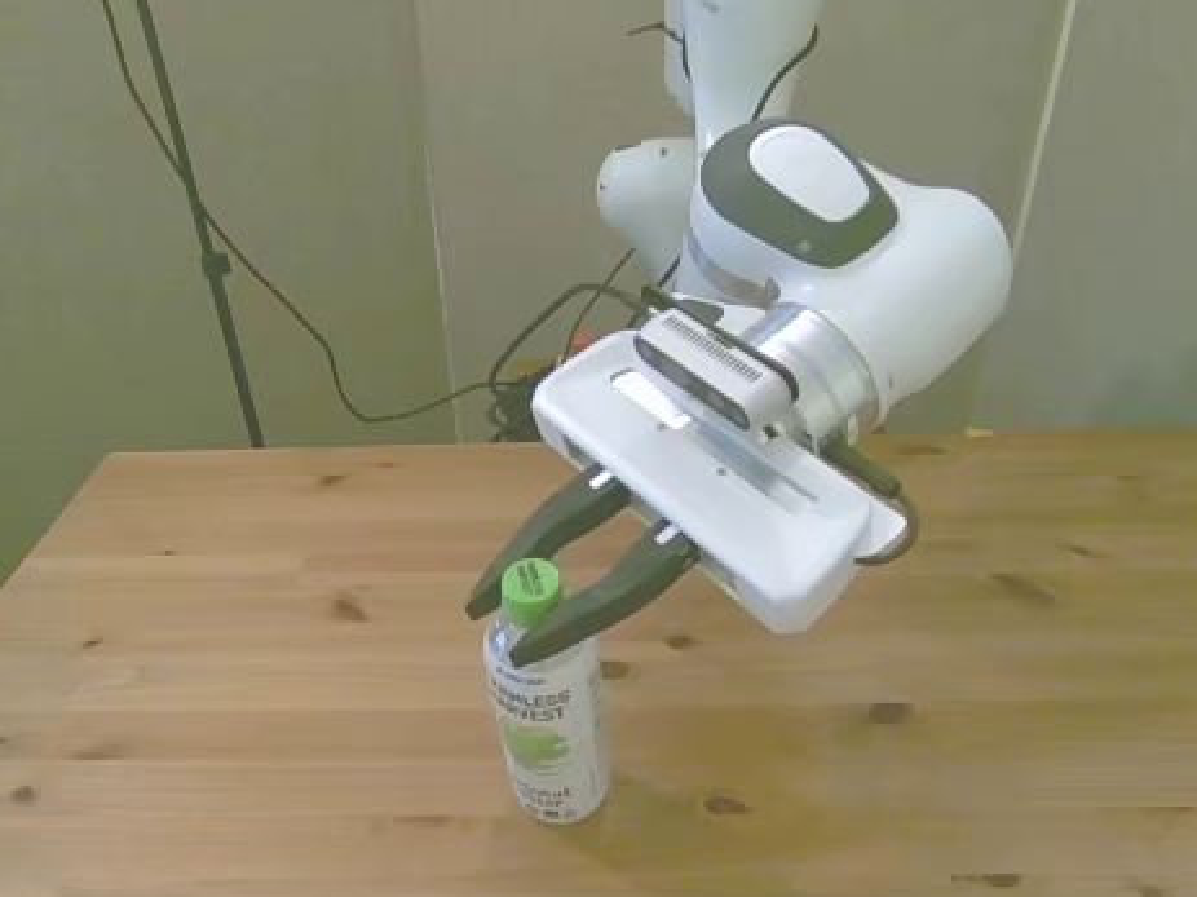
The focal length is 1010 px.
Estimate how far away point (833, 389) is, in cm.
49.8
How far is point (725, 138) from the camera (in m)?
0.55
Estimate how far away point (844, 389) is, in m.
0.50
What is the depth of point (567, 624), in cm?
48.1
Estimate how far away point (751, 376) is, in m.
0.50
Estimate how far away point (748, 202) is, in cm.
52.4
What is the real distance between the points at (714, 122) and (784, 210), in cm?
20.1
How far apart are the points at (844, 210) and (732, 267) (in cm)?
6.6
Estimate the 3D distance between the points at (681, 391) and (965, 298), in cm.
15.3
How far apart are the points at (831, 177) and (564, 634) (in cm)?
27.3
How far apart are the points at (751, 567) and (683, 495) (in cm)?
5.4
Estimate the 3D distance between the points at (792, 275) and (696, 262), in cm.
6.7
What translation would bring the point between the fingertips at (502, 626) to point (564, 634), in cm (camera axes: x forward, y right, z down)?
-0.9, 3.0, 0.3
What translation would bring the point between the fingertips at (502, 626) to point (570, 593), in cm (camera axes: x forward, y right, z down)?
-1.1, 3.3, -1.7
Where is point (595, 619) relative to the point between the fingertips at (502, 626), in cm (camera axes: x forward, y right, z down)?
-0.5, 4.5, -0.4
